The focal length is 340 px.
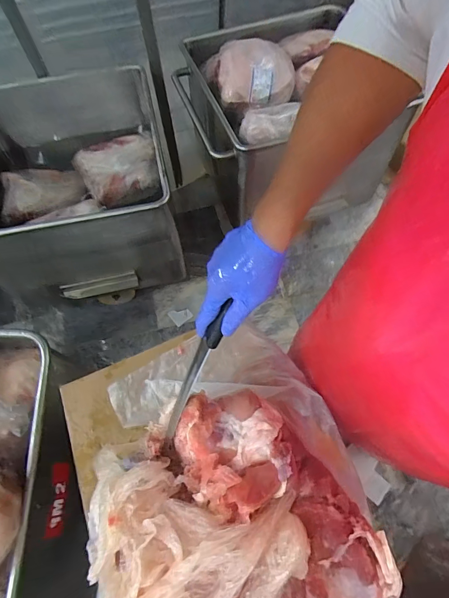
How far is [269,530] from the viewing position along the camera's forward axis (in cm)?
37.6

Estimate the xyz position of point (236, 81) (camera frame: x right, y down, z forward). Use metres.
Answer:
(0.039, -0.716, 1.118)

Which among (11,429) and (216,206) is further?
(216,206)

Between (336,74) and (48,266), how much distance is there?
985 millimetres

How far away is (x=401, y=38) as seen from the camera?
0.922 feet

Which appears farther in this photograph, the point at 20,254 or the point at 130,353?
the point at 130,353

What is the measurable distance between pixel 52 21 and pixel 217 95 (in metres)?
1.676

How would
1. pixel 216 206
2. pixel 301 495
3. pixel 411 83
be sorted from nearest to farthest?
pixel 411 83 → pixel 301 495 → pixel 216 206

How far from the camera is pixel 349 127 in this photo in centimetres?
33.1

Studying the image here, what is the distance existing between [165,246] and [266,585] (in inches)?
37.73

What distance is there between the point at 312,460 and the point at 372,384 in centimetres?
15.8

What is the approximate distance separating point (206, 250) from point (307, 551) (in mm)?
1372

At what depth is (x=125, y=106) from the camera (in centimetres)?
129.5

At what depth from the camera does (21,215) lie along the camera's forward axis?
1162 mm

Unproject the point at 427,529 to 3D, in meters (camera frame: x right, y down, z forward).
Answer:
(0.658, 0.747, 1.102)

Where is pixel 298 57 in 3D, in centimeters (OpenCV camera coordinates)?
(25.3, -82.8, 116.7)

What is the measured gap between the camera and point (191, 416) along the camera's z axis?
444 mm

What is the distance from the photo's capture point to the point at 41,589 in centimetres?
74.3

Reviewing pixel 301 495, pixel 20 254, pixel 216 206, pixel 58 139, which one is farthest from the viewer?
pixel 216 206

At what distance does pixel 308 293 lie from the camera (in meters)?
1.497

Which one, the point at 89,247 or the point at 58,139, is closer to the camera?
the point at 89,247

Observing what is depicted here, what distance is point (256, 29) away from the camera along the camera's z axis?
118.6cm

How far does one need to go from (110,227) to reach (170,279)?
40.4 centimetres
